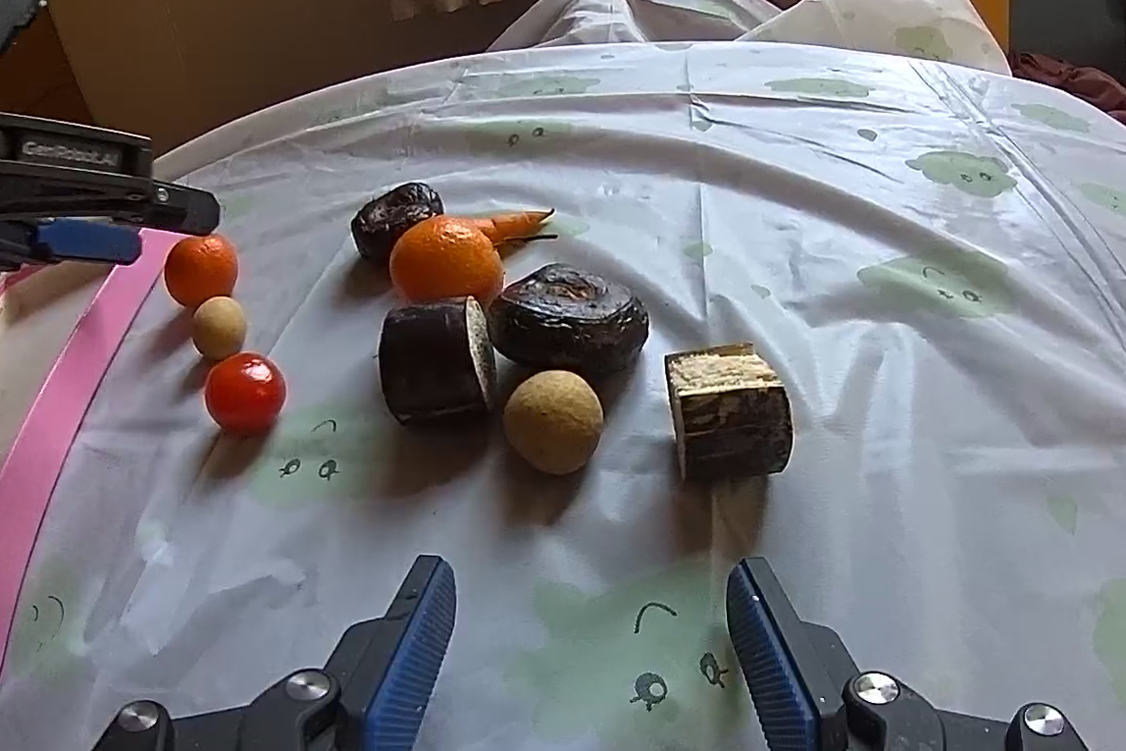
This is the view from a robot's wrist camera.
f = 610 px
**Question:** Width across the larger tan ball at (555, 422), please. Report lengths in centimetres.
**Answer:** 2.6 cm

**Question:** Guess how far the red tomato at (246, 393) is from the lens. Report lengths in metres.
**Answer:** 0.178 m

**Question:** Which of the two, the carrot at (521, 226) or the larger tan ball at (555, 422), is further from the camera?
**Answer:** the carrot

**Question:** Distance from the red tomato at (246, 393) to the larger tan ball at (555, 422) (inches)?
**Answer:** 4.3 in

